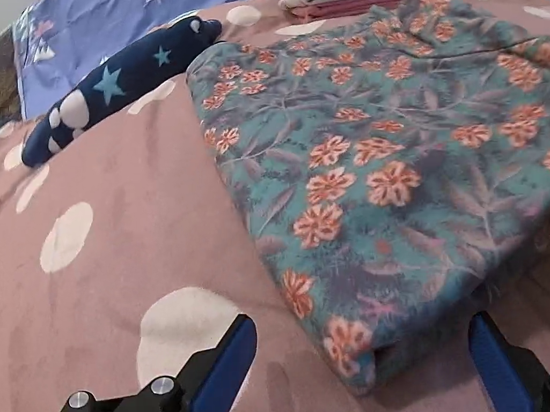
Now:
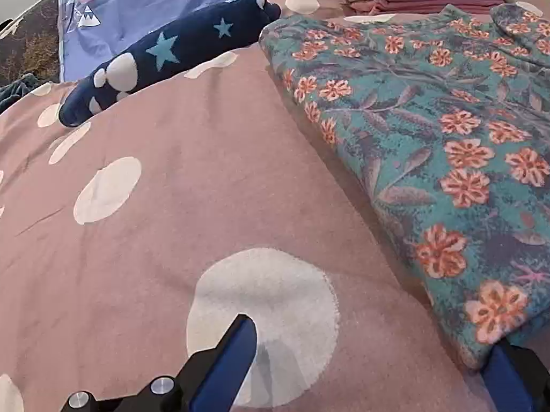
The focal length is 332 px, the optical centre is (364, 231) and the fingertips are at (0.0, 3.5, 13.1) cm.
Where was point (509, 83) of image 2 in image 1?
[403, 86]
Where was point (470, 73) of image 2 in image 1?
[367, 85]
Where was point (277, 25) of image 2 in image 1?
[197, 63]
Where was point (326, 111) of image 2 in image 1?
[219, 165]
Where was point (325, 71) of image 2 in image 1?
[223, 120]
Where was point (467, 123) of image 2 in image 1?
[335, 151]
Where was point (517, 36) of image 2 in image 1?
[417, 32]
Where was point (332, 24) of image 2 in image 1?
[249, 50]
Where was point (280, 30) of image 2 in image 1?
[197, 70]
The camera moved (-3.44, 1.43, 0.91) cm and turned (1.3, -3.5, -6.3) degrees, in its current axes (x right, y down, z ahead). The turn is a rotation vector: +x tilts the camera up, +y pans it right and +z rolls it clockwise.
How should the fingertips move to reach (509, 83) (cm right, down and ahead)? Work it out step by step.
Match in image 1: (403, 86)
Lens distortion: too large to triangulate
Depth by eye ≈ 18.7 cm
Right of the camera ≈ 9.5 cm
Down from the camera ≈ -9.8 cm
Offset = (right, down, depth) - fingertips = (9.5, -9.8, 18.7) - (0.0, 3.5, 13.1) = (9.5, -13.3, 5.6) cm
Between the fingers? no
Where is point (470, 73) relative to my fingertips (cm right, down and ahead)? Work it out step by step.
Match in image 1: (367, 85)
Lens distortion: too large to triangulate
Depth by eye ≈ 20.1 cm
Right of the camera ≈ 7.3 cm
Down from the camera ≈ -10.9 cm
Offset = (right, down, depth) - fingertips = (7.3, -10.9, 20.1) - (0.0, 3.5, 13.1) = (7.3, -14.4, 7.0) cm
Between the fingers? no
